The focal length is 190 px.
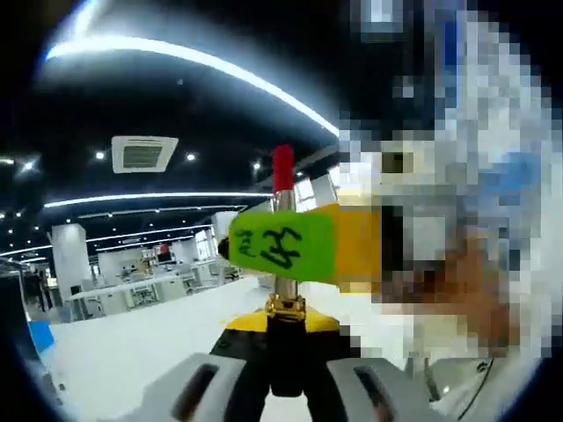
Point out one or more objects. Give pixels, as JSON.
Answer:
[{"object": "lipstick", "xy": [282, 169]}, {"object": "white table", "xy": [141, 352]}]

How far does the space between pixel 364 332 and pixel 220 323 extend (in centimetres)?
46.0

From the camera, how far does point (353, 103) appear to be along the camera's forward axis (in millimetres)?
2749

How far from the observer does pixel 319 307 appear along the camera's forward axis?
52.2 centimetres

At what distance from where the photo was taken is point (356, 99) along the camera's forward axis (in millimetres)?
2657

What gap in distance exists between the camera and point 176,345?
379 millimetres

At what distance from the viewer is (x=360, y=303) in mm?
460

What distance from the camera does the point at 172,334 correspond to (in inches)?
17.89

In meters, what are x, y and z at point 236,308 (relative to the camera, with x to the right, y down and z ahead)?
(-0.202, 0.356, 0.683)

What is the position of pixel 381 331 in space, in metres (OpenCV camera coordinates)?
(0.194, 0.223, 0.289)

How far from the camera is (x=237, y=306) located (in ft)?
2.302

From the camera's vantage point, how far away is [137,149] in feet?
5.902
